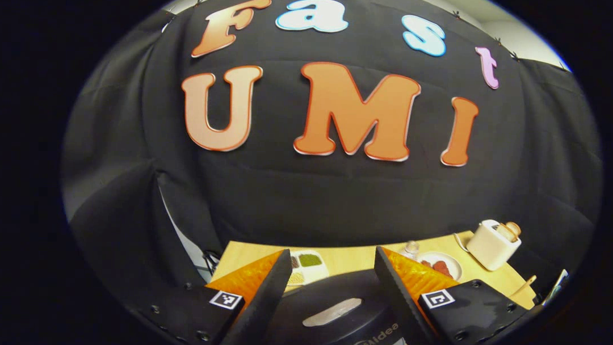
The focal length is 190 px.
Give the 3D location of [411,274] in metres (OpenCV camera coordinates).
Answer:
(0.065, 0.075, 0.084)

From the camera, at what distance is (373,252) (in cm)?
57.8

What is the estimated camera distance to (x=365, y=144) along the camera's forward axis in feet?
1.661

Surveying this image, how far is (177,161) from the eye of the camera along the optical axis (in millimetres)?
612

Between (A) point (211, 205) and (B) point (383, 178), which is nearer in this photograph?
(B) point (383, 178)

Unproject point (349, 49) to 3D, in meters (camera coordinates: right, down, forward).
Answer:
(0.109, -0.410, 0.402)

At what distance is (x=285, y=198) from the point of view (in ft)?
1.930

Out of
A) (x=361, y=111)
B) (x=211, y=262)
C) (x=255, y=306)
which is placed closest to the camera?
(x=255, y=306)

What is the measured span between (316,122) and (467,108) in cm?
57.4

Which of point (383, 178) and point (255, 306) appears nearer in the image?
point (255, 306)

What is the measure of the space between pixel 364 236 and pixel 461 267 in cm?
42.2

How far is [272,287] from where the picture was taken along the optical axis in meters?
0.097

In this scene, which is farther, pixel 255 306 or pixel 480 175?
pixel 480 175

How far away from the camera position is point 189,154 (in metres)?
0.605

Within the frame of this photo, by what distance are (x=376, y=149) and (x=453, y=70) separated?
0.479 m

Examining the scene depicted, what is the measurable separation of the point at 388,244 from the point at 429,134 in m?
0.524

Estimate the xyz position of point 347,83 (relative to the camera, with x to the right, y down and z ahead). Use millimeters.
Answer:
(104, -282, 437)

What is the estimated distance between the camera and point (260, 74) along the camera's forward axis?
438 mm

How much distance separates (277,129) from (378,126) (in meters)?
0.292

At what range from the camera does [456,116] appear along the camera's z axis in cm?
45.0

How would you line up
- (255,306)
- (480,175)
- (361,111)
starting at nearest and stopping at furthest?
(255,306), (361,111), (480,175)

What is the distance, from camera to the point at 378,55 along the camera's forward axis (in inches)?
15.79

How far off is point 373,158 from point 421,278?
480 millimetres
